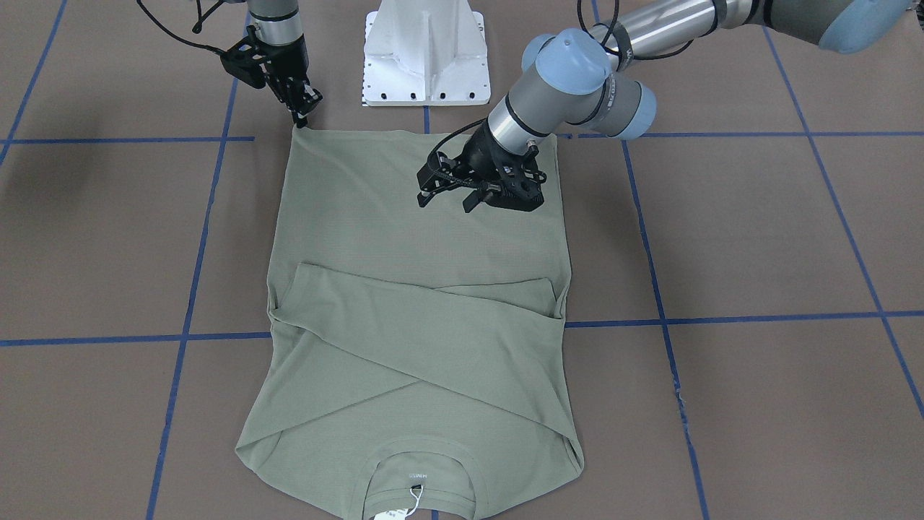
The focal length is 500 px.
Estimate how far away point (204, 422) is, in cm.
75.6
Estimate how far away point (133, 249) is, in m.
0.872
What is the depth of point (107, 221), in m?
0.889
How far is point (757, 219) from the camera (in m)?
0.958
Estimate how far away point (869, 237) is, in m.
0.957
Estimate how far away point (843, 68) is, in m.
1.133
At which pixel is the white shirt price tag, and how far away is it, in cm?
(395, 513), 71.5 cm
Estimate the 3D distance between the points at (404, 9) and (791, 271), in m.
0.856
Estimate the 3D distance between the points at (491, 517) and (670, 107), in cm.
87.8
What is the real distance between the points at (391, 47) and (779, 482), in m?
1.042
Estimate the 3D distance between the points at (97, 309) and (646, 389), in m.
0.909
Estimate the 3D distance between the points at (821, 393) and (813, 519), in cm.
19.5
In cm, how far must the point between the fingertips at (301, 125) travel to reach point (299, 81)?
12.4
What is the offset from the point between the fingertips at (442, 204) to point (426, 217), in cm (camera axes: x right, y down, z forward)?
-3.6, 0.8, 12.7
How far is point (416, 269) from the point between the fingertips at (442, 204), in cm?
14.4
